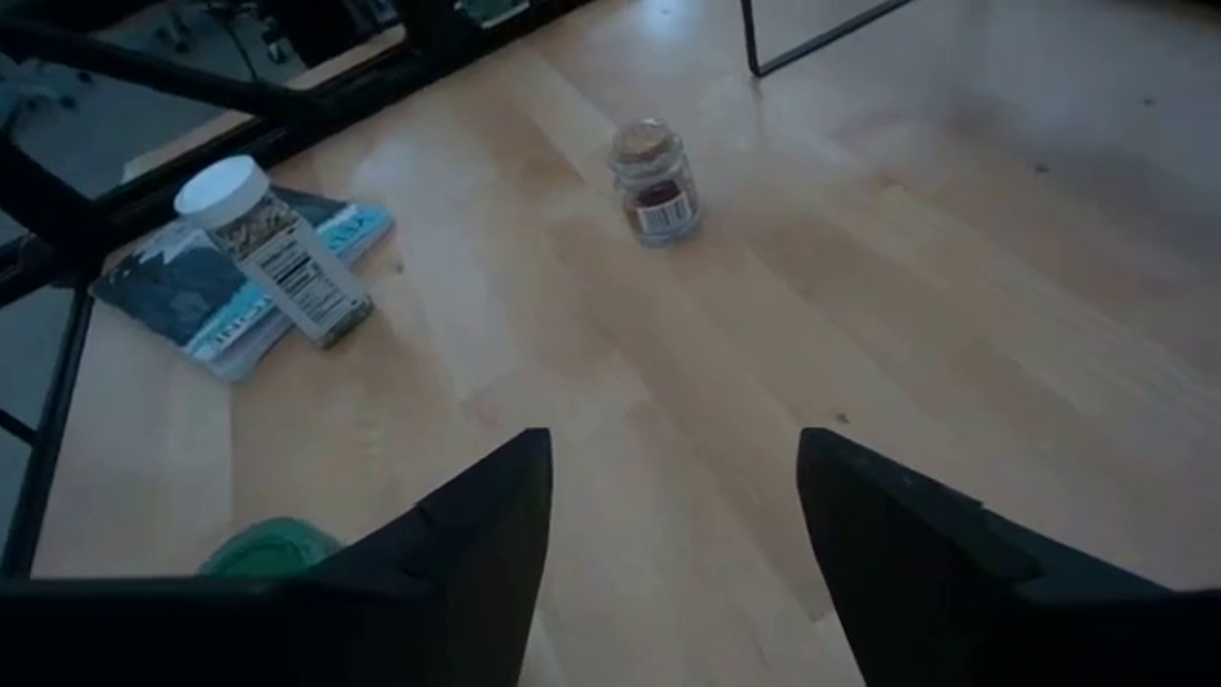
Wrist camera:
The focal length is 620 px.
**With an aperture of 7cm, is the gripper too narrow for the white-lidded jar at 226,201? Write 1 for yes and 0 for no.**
0

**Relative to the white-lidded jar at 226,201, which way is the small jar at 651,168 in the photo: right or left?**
right

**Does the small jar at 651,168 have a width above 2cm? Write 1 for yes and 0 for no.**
1

